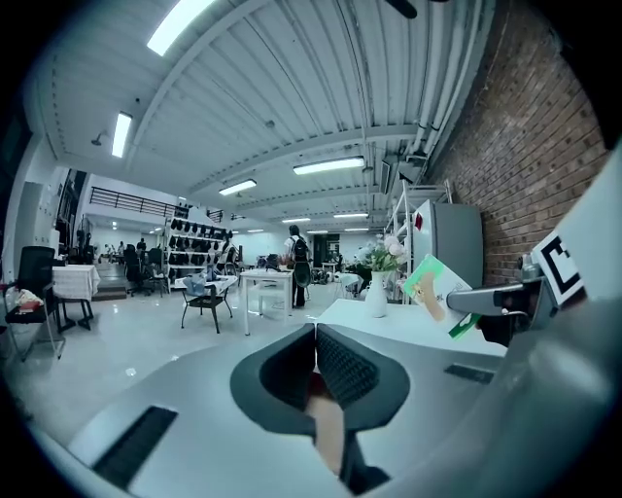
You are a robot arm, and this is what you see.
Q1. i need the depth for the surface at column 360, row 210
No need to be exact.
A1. Roughly 4.1 metres.

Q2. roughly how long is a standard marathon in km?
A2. About 42 km

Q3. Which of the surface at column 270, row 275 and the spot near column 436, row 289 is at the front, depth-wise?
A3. The spot near column 436, row 289.

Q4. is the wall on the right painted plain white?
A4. No, it's a brown brick wall.

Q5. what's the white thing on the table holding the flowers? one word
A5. Vase

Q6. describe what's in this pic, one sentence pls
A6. A fisheye view past a dark gripper into a large bright room with white tables, chairs, a vase of flowers, a brick wall and a person standing further back.

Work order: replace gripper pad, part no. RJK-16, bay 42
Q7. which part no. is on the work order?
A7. The part number is RJK-16.

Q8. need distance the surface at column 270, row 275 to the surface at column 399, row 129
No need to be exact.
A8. Roughly 2.6 metres.

